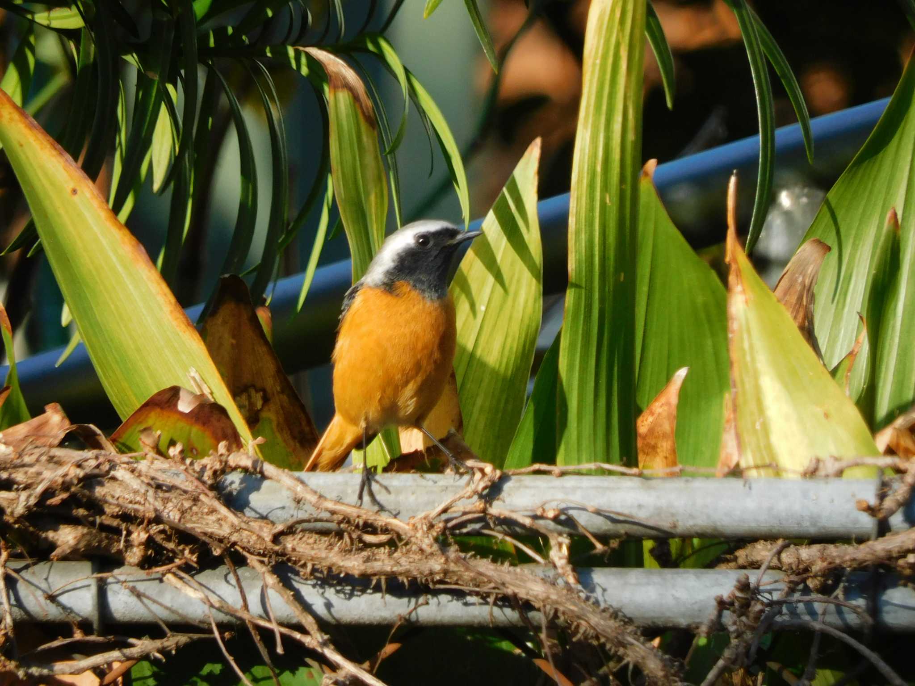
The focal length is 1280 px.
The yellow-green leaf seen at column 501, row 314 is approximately 3.7 centimeters in width.
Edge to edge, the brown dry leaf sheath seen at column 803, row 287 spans 1.5 centimeters.
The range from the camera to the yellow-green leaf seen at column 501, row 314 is 57.2 centimeters.
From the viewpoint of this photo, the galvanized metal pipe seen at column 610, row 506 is 41.1 centimeters away.
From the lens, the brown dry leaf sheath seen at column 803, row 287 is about 51.2 centimeters away.
